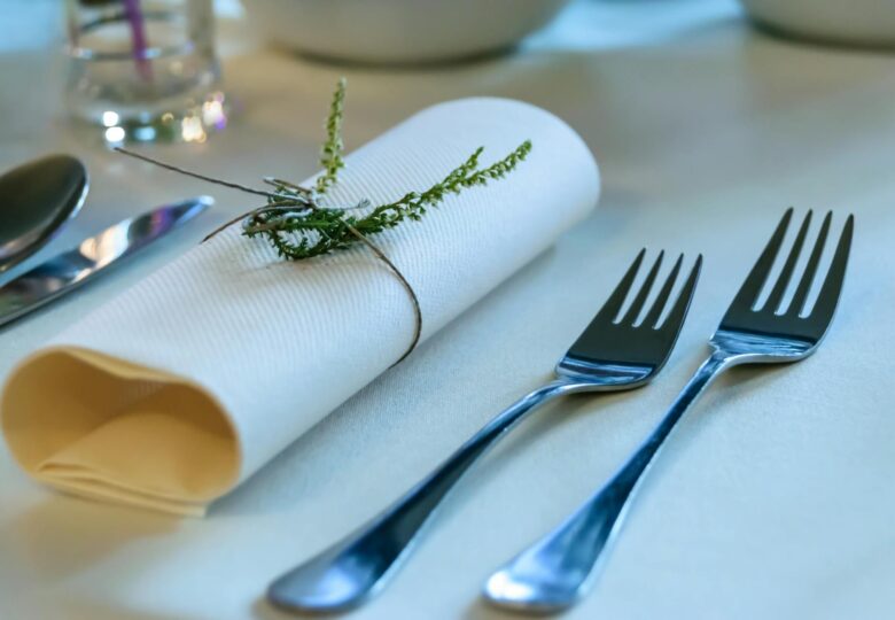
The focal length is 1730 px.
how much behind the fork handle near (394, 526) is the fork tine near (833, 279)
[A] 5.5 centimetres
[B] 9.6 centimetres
B
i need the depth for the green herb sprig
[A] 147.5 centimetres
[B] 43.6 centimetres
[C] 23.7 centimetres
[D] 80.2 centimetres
B
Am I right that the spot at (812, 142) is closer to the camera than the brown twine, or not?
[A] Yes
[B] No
B
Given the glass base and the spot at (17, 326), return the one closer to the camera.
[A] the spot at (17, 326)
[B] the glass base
A
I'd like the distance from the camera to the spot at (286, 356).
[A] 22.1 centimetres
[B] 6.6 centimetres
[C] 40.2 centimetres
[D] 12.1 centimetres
C
